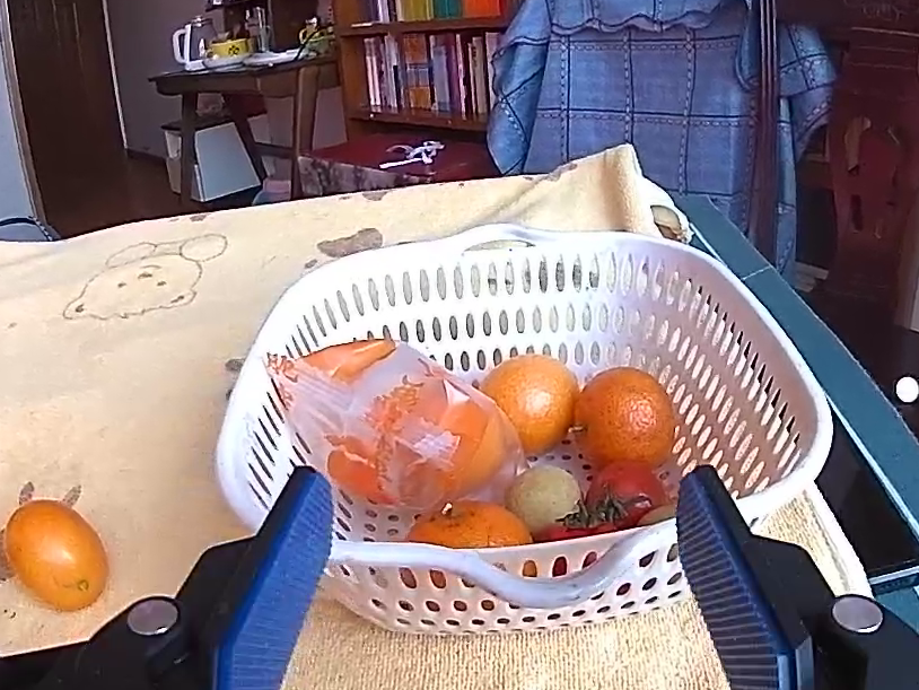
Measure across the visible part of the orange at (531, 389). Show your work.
Real size ≈ 3.5 cm
Opposite edges: (509, 358), (564, 436)
Apparent size = sqrt((564 - 509)^2 + (436 - 358)^2) = 95 px
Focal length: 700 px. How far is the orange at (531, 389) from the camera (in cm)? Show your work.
Distance = focal length * real size / apparent size = 700 * 3.5 / 95 = 25.8 cm
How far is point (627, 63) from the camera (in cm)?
113.9
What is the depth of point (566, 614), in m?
0.17
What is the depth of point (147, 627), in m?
0.07
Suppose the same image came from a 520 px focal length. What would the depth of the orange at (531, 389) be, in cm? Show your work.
Distance = focal length * real size / apparent size = 520 * 3.5 / 95 = 19.2 cm
